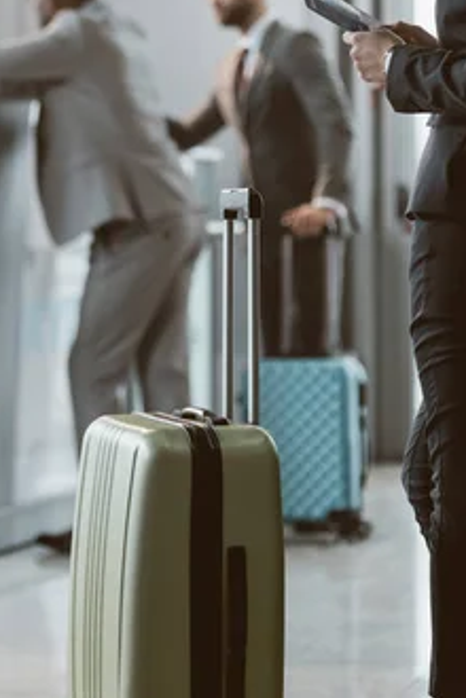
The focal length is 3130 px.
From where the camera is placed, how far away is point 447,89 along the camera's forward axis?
4266 mm

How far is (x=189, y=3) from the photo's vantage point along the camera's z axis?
44.8 ft

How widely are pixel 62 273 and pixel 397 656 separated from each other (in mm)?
3422

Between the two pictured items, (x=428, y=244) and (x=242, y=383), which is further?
(x=242, y=383)

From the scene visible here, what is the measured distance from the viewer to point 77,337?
9.51 meters

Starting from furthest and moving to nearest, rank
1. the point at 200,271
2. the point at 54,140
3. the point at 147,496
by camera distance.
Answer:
the point at 200,271 > the point at 54,140 > the point at 147,496

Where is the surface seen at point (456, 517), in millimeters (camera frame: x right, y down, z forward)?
(315, 237, 4408)

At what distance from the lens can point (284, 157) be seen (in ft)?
33.9

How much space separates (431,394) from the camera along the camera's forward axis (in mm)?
4433

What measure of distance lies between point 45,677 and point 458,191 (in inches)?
97.2

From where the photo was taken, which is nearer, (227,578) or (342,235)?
(227,578)

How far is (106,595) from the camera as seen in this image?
174 inches

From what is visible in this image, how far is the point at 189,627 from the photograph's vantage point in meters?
4.30

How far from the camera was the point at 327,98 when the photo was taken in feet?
33.0

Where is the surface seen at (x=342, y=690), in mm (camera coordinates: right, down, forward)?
(218, 684, 6283)

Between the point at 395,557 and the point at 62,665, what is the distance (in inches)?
107

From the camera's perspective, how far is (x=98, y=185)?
30.5 ft

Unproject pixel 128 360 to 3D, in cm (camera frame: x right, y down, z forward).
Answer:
(-32, 4, 949)

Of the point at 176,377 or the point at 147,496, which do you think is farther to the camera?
the point at 176,377

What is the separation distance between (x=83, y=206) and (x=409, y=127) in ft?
15.3

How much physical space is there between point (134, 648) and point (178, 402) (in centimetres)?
544

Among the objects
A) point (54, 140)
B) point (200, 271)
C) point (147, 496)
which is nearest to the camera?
point (147, 496)

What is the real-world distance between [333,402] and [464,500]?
5614 millimetres
